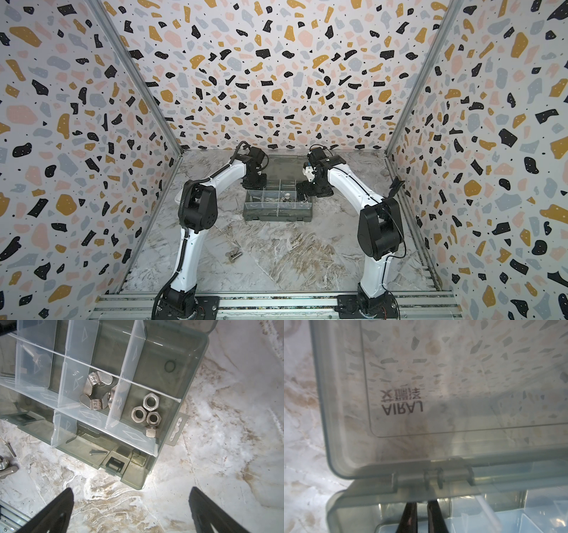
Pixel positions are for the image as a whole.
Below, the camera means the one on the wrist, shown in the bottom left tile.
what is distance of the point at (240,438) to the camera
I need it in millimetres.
190 millimetres.
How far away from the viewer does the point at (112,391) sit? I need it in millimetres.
178 millimetres.
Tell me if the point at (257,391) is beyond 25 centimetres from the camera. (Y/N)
N.
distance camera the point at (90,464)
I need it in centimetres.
17.9 centimetres.
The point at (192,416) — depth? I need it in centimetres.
19.2 centimetres.
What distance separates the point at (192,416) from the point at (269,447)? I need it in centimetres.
11.2 centimetres.
